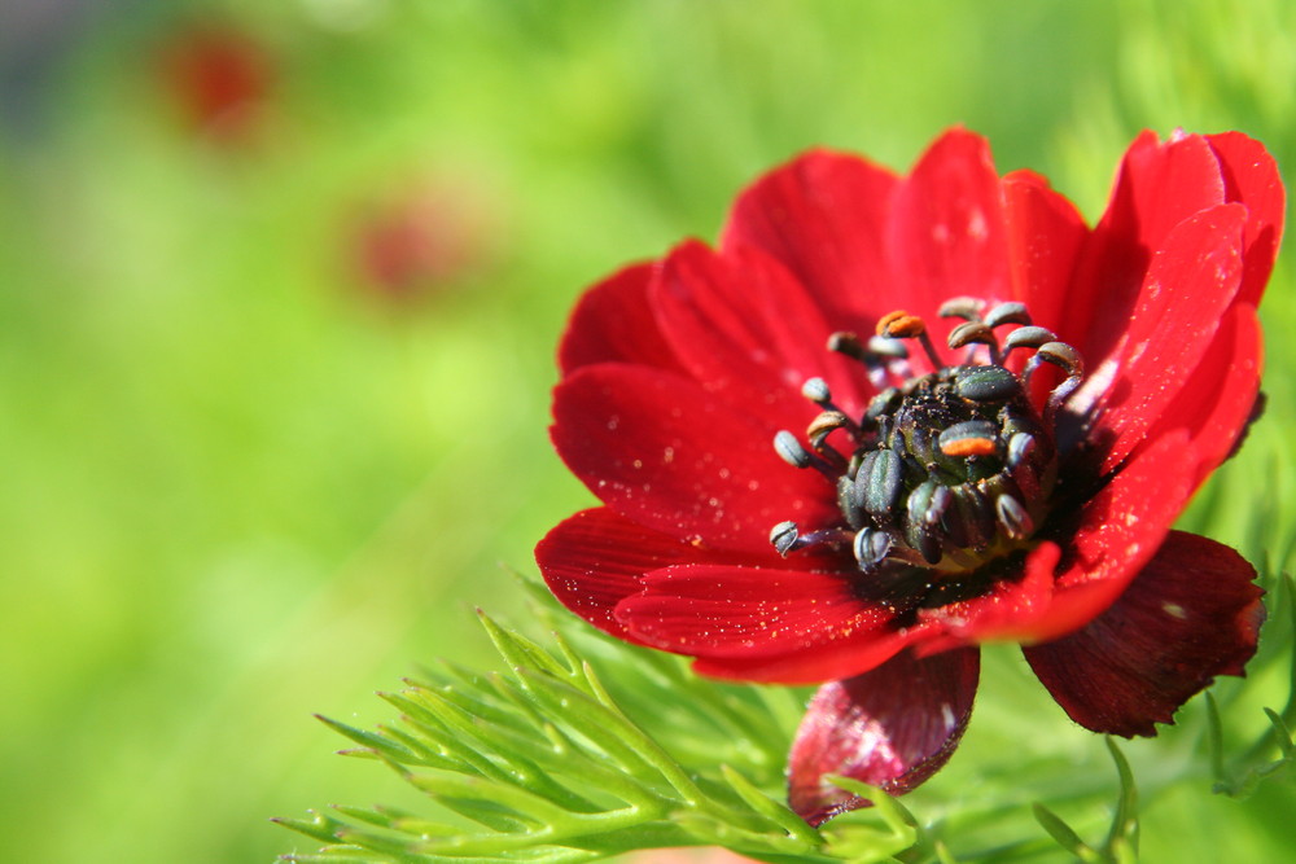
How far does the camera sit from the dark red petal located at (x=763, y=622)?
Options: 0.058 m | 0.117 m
0.058 m
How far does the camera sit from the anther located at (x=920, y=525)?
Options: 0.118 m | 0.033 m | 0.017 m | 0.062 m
0.062 m
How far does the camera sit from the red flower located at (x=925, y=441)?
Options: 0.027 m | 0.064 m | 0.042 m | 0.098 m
0.064 m
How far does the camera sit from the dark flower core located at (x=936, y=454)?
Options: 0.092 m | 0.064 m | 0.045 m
0.064 m
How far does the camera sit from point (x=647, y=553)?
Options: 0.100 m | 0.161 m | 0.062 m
0.062 m
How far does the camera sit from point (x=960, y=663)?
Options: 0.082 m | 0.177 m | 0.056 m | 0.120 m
0.056 m
